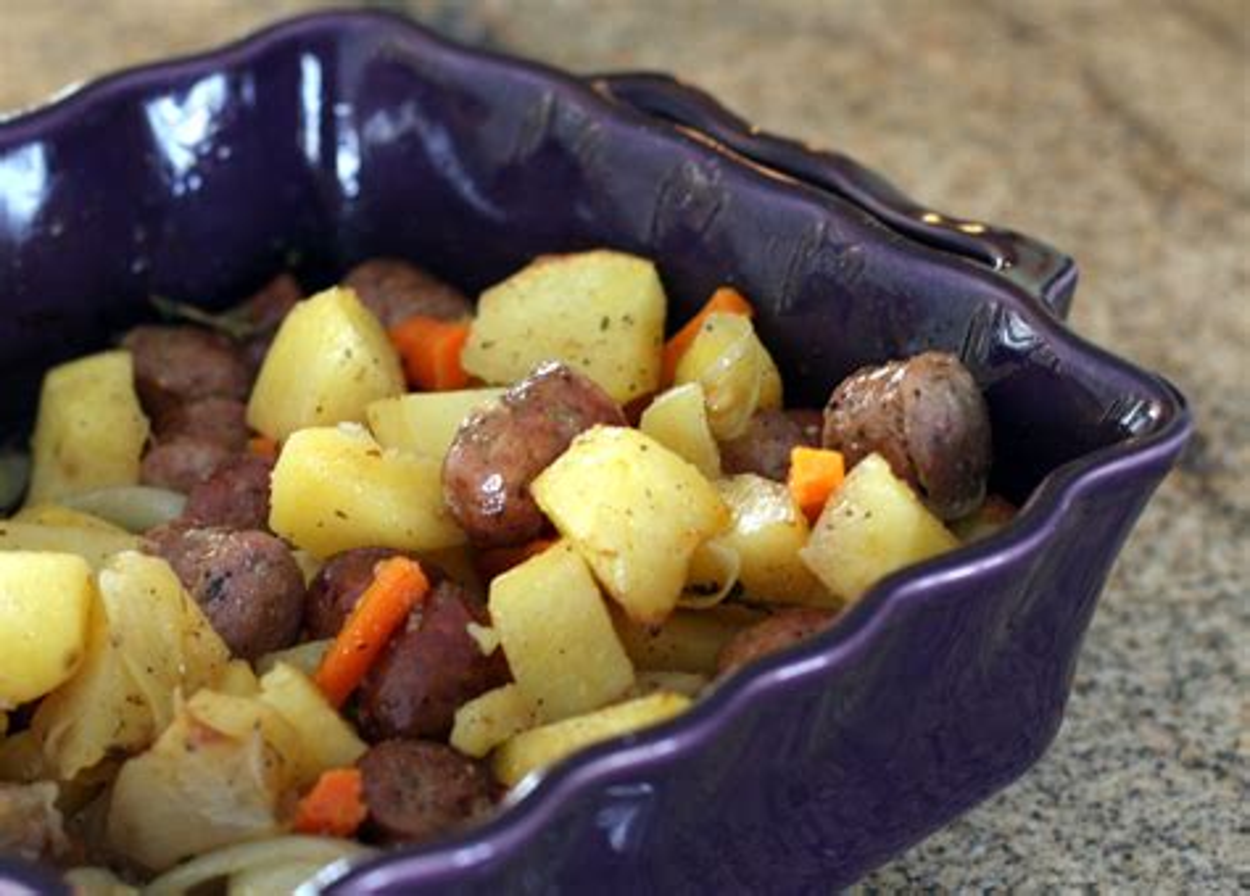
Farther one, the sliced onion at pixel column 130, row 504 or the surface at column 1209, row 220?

That would be the surface at column 1209, row 220.

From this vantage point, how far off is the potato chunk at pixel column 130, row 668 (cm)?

It's roughly 63.8 cm from the lens.

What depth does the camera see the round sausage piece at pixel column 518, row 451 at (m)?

Depth: 0.663 m.

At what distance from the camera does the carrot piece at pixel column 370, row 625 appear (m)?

Depth: 0.646 m.

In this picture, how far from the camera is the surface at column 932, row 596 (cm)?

Close to 59.3 cm.

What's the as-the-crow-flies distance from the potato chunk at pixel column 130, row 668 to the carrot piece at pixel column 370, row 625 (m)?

0.045 m or so.

